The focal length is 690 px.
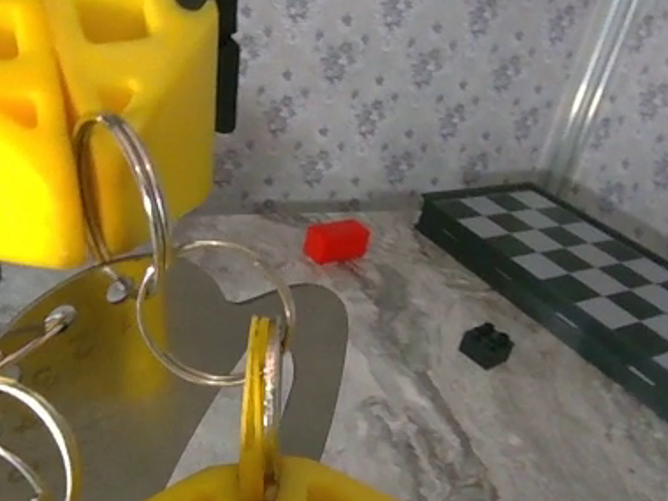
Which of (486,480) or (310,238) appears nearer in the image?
(486,480)

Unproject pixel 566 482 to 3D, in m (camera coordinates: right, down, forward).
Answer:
(0.161, 0.162, 0.501)

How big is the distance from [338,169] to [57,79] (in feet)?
2.523

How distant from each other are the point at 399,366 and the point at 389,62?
1.258ft

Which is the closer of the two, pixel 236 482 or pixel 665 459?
pixel 236 482

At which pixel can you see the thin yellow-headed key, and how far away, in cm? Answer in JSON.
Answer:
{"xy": [259, 401], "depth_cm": 8.1}

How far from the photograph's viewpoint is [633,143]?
2.915 feet

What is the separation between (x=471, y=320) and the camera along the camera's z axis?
66.1 centimetres

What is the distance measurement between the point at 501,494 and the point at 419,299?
0.231 meters

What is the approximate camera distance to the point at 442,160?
91.0cm

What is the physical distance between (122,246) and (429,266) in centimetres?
65.9

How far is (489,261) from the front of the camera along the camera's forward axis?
71.6 centimetres

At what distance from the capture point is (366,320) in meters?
0.625

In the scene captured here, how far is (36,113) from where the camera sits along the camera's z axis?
8.3 centimetres

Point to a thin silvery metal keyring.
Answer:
[159,204]

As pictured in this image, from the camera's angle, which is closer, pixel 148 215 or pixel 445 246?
pixel 148 215

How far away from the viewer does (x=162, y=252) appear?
9.8 cm

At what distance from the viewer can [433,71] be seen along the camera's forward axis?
2.728 ft

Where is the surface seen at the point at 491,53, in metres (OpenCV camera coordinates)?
(0.188, -0.238, 0.851)
